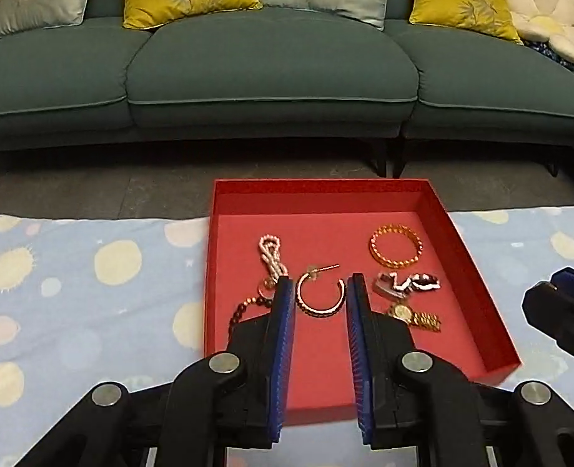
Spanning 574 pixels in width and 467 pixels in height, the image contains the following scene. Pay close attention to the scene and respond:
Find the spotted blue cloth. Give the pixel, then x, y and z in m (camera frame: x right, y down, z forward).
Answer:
[41, 305], at (-0.242, 0.076, 0.321)

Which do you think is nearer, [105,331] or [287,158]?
[105,331]

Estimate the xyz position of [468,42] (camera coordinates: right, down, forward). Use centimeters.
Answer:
(54.2, -57.1, 97.2)

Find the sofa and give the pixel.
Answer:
[260, 74]

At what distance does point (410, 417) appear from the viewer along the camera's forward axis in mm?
69

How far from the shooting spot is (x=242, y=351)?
0.093 metres

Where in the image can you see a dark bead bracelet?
(247,309)

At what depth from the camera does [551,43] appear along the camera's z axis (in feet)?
3.292

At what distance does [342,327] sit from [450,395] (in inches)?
10.77

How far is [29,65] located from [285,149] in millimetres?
808

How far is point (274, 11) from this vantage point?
1.026 metres

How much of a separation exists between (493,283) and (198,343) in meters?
0.303

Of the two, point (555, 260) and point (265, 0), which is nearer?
point (555, 260)

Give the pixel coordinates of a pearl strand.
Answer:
(270, 255)

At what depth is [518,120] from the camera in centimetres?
90.7

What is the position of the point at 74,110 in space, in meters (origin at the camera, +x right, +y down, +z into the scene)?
(-0.507, -0.272, 0.780)

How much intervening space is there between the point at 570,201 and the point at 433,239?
109.5 cm

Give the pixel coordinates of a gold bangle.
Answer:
(397, 247)

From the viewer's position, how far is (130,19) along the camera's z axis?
93.8cm

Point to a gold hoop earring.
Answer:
[320, 296]

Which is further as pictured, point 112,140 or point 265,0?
point 265,0

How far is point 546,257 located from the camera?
39.8cm

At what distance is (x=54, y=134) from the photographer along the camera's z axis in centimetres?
83.1
